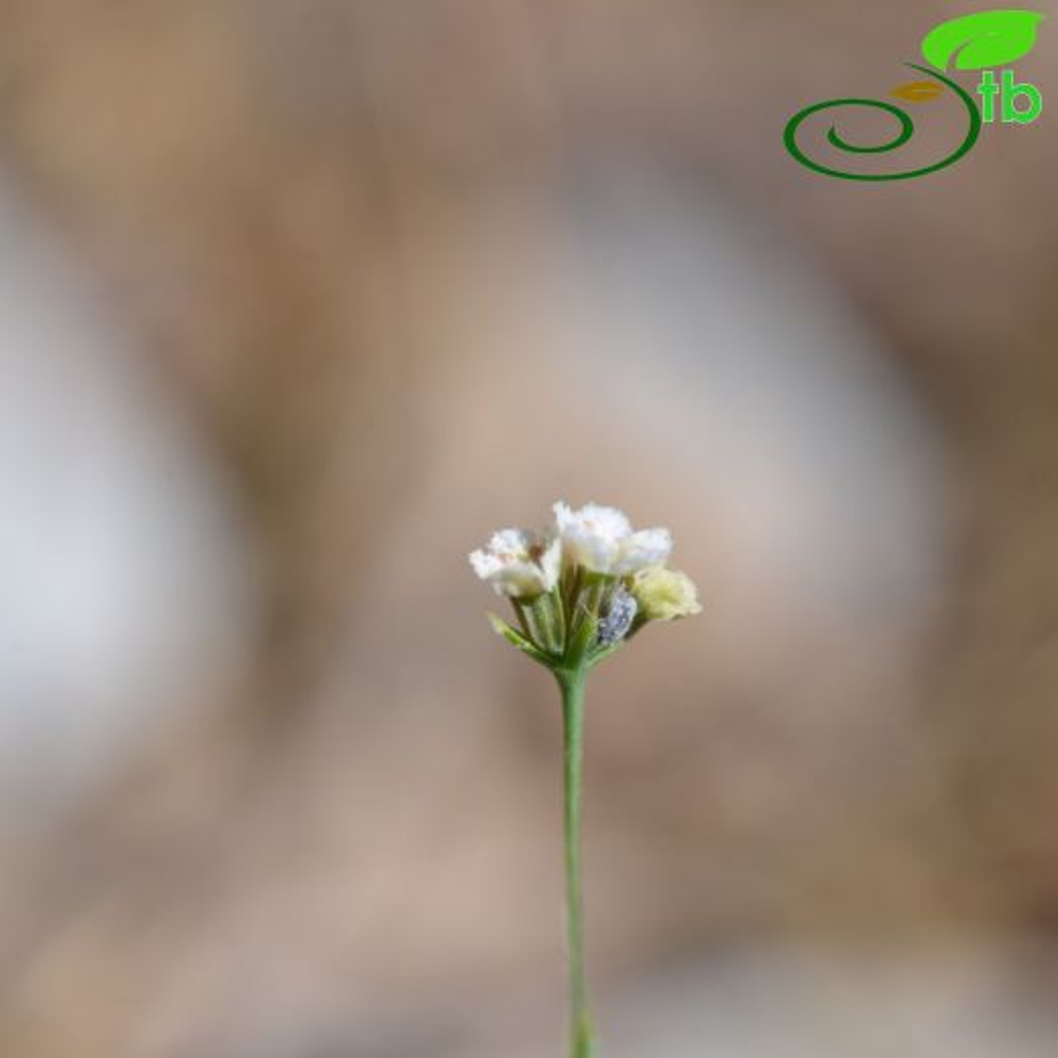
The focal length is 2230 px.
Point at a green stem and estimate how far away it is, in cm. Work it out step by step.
Location: (574, 865)
Opposite edges: (570, 674), (578, 1056)
Size in pixels = √((578 − 570)² + (1056 − 674)²) = 382 px
Real size ≈ 2.2 cm
Depth = focal length × real size / size in pixels = 2230 × 2.2 / 382 = 12.8 cm
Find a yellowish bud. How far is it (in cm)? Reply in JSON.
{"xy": [666, 595], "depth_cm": 14.2}
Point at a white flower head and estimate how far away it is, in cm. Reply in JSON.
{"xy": [609, 540], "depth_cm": 13.9}
